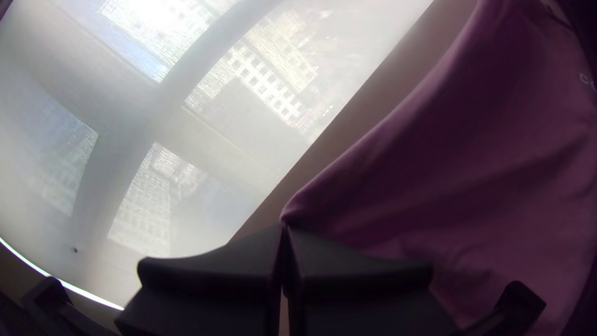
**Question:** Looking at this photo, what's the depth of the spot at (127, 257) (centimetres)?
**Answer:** ~35.8 cm

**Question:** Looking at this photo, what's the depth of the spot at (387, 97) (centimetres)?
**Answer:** ~21.3 cm

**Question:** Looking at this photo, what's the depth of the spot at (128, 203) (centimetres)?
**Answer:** ~32.6 cm

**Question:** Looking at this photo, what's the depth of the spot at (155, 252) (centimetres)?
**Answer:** ~38.5 cm

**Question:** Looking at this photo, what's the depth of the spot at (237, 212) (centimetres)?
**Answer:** ~42.2 cm

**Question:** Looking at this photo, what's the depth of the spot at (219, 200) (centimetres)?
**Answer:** ~40.1 cm

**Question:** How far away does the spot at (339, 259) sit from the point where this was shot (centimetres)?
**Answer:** ~5.2 cm

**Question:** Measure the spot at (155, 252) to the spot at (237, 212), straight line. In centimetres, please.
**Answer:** ~21.2 cm

